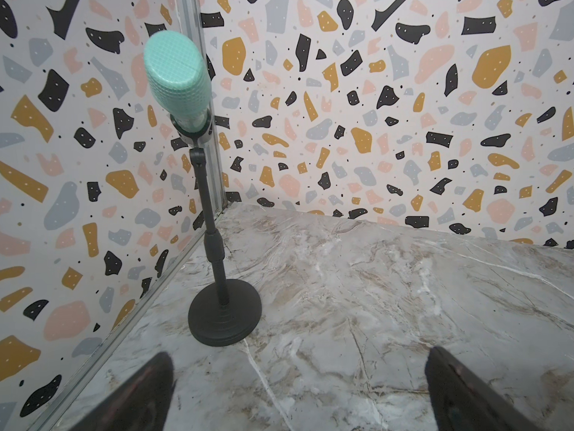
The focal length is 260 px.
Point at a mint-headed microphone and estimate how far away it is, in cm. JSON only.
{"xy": [225, 309], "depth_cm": 40.2}
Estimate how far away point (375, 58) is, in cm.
49.9
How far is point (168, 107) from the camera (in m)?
0.194
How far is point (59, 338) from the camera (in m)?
0.358
